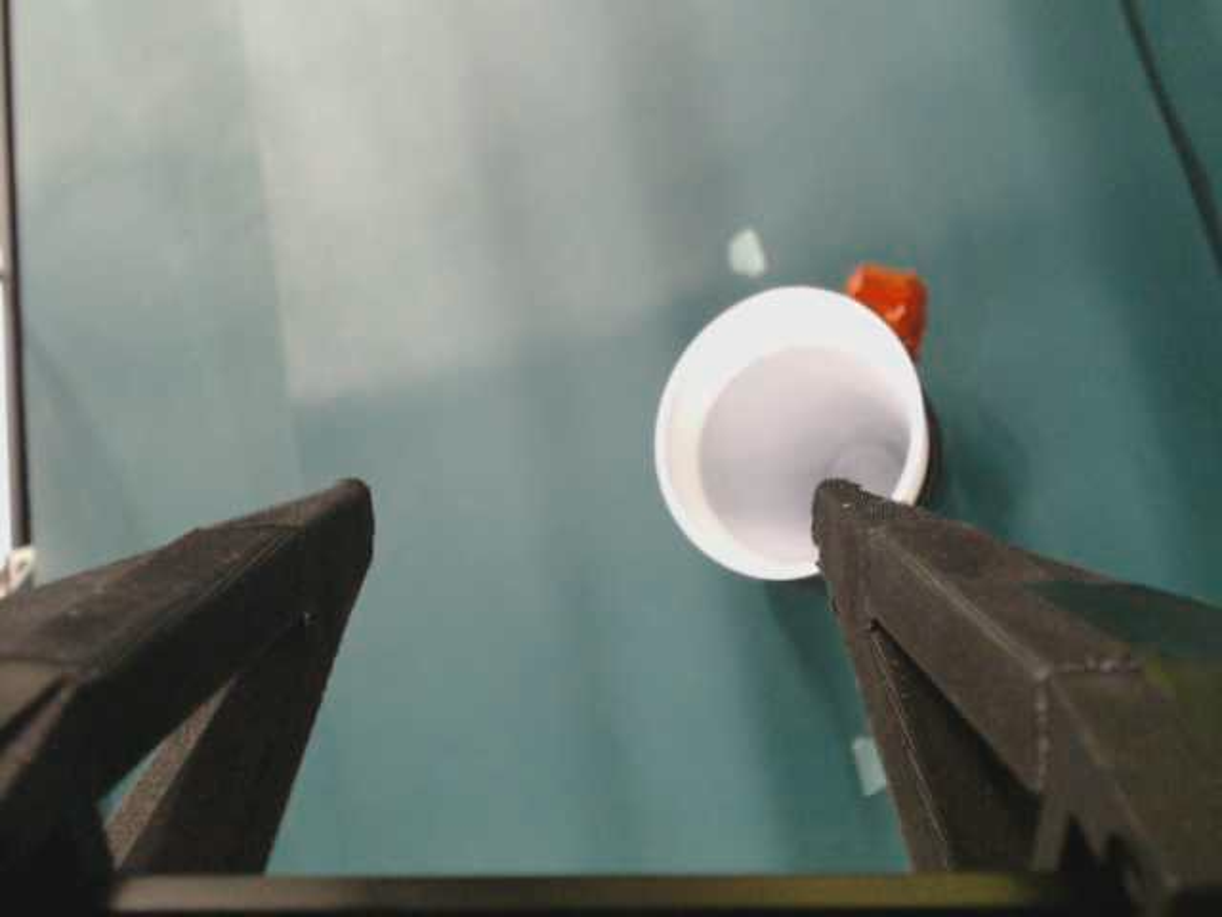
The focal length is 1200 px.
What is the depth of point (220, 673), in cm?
8.4
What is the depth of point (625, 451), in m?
0.436
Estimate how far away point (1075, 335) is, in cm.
40.8
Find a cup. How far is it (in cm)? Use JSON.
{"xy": [795, 390], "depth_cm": 38.2}
